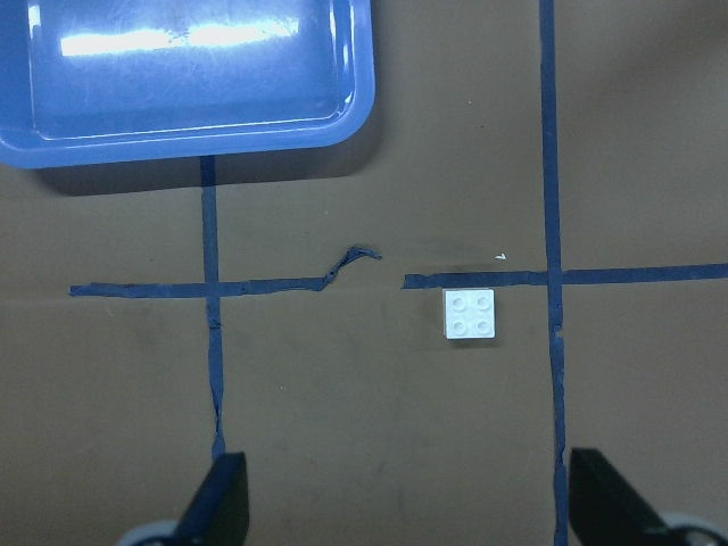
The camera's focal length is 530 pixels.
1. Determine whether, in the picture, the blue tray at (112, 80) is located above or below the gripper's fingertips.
above
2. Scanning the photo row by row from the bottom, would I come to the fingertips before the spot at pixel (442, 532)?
no
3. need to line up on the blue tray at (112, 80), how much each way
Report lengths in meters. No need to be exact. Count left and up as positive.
(0.19, 0.17)
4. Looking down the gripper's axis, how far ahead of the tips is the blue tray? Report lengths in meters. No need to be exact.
0.23
